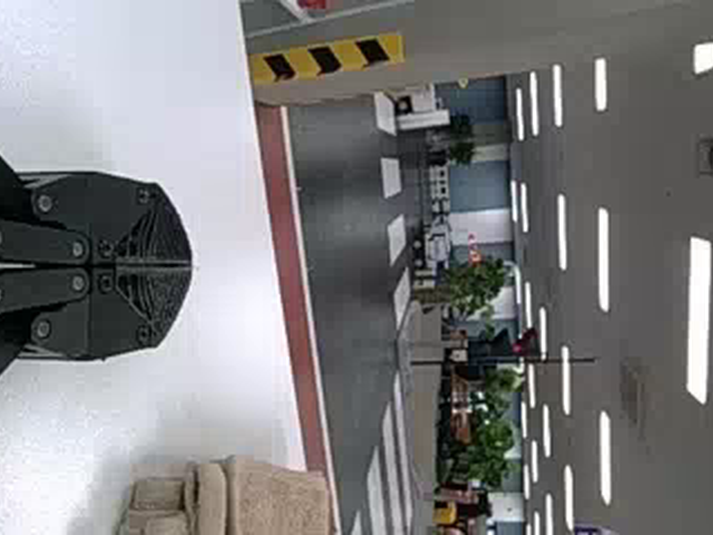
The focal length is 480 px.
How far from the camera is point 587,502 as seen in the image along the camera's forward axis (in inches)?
285.41

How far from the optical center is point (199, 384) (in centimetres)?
29.7

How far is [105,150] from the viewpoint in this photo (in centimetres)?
23.0

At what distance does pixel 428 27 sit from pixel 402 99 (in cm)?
707.8

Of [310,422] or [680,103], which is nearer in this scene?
[310,422]

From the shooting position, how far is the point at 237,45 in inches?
14.59

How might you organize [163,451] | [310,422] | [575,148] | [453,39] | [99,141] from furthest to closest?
[575,148]
[310,422]
[453,39]
[163,451]
[99,141]

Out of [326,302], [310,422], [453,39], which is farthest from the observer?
[326,302]

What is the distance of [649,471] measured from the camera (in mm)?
4844

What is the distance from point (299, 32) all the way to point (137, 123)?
1788 millimetres

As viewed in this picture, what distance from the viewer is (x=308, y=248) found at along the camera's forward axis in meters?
3.256

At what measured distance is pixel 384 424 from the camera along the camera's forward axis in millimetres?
5298

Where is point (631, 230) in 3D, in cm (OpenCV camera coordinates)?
(283.9, -38.0, 497.7)

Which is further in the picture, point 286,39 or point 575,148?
point 575,148

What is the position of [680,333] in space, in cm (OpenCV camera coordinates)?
(266.8, 54.2, 396.7)

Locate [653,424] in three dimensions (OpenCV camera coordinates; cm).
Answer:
(286.6, 151.6, 464.5)

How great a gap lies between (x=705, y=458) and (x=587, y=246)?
356.7cm

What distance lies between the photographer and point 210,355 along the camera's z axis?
0.311 m

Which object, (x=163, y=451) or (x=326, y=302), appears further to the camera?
(x=326, y=302)

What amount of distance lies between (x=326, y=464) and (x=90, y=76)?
11.165 feet

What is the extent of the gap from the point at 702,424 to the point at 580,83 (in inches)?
182.91

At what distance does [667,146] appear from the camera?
399.4cm

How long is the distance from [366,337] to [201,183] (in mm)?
4577
